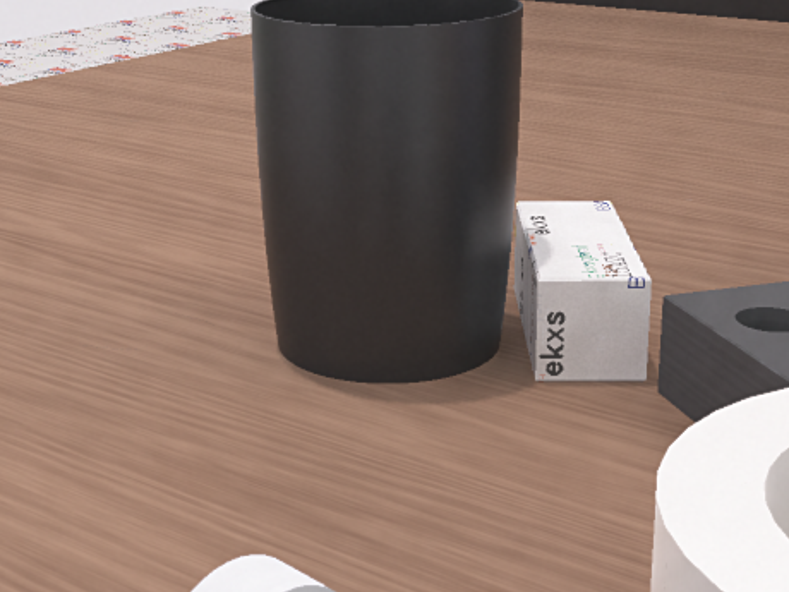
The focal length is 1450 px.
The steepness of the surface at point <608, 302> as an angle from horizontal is 90°.
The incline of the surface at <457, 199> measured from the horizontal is 88°.
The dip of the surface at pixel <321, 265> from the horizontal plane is 87°.
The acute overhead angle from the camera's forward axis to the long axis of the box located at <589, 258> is 0°.
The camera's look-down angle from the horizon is 20°.
